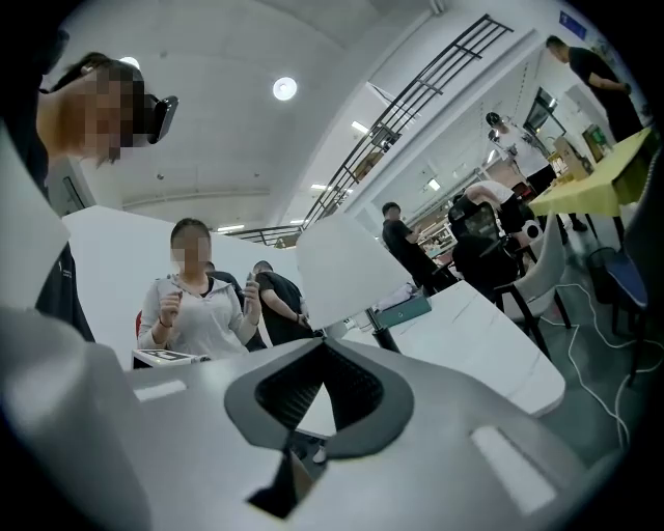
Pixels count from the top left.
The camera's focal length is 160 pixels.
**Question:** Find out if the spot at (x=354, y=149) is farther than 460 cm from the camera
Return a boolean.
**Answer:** False

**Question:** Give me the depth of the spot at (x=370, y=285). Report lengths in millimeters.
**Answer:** Close to 219 mm.

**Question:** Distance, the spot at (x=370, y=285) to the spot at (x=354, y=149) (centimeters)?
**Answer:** Straight line: 419.1 cm.

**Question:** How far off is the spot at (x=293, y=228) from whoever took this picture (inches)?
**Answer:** Maybe 196.8 in.

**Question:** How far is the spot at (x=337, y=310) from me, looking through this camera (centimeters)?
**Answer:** I'd estimate 22.2 cm.

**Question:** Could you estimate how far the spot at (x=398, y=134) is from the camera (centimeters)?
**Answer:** Roughly 258.7 cm from the viewpoint.

